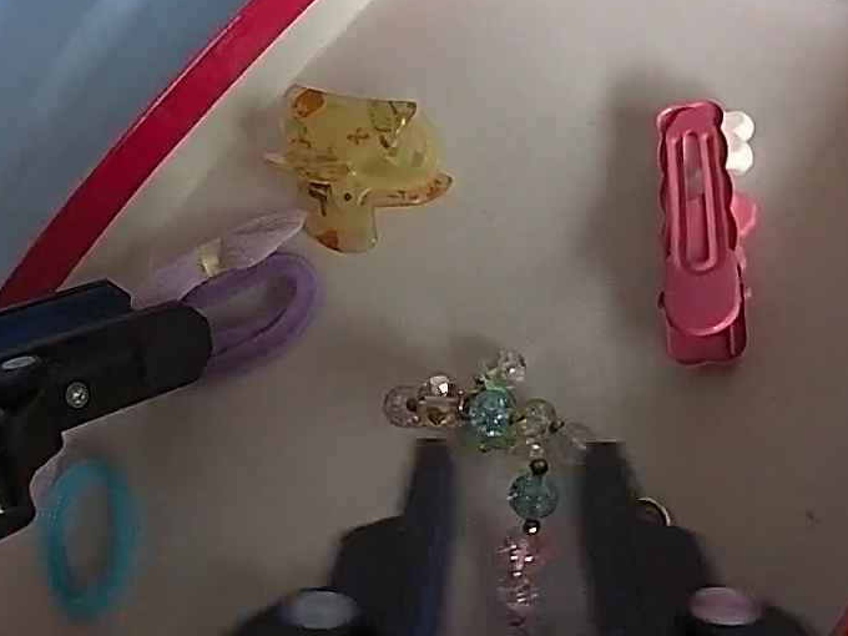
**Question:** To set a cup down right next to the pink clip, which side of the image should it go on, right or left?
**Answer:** right

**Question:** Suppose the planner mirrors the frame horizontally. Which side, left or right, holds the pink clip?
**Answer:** left

